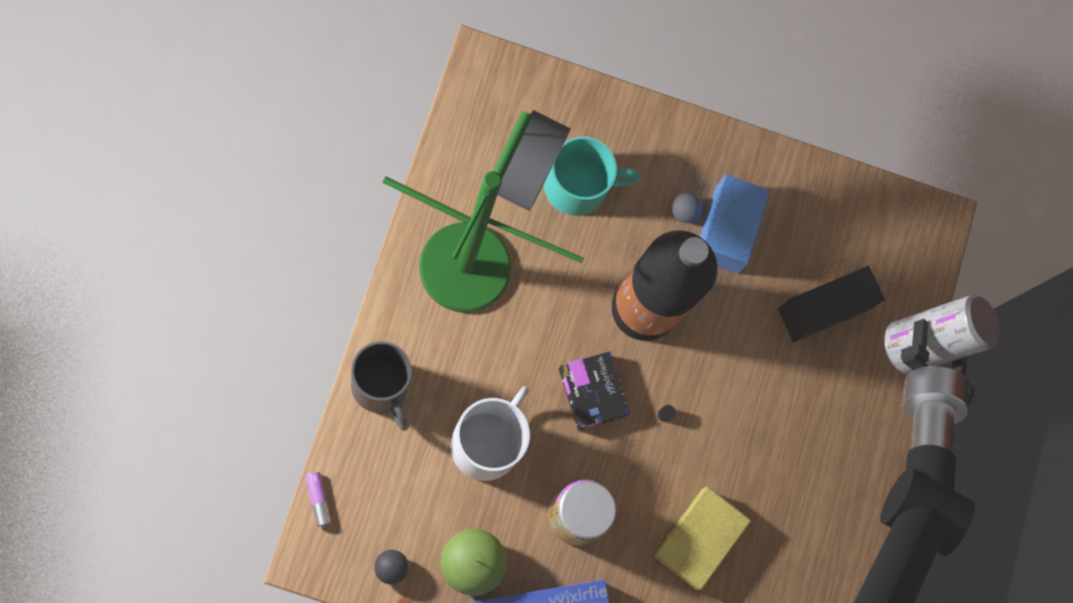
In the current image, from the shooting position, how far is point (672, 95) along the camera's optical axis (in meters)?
3.152

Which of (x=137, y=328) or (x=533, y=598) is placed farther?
(x=137, y=328)

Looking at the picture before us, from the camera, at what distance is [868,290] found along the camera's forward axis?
206.0cm

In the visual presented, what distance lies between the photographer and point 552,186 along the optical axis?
205.9 centimetres

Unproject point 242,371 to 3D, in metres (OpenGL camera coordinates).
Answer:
(-0.540, -0.129, -2.938)

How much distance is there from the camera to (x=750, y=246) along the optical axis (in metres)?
2.063

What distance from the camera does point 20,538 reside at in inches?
111.40

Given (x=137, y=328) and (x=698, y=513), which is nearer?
(x=698, y=513)

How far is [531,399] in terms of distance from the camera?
2.047 m

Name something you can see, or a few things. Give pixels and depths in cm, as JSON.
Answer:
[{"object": "jar", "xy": [582, 512], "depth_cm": 192.5}, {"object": "box", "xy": [593, 390], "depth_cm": 203.1}]

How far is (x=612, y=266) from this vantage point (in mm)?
2098

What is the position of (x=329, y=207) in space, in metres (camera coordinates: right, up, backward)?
(-0.392, 0.178, -3.023)

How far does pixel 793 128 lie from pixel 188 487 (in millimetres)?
1353

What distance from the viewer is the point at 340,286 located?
2993 millimetres

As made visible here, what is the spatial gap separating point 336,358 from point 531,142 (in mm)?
1260

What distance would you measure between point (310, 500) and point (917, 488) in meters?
0.739

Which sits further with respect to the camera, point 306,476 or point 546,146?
point 306,476

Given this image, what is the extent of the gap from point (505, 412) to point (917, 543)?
545 mm
